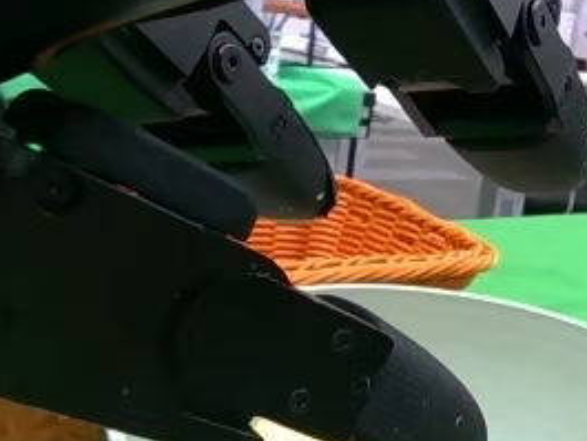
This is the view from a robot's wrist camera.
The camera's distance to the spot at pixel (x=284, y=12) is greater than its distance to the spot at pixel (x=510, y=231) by 42.8 cm.
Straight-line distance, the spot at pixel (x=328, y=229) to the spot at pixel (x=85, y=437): 23.3 cm.
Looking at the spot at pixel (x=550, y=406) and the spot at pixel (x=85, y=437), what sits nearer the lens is the spot at pixel (x=550, y=406).
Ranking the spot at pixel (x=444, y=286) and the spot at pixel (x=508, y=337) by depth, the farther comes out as the spot at pixel (x=444, y=286).
